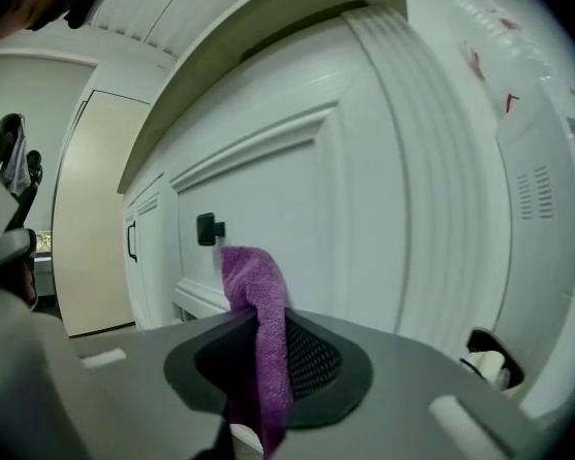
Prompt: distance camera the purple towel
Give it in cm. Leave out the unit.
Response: 10.5

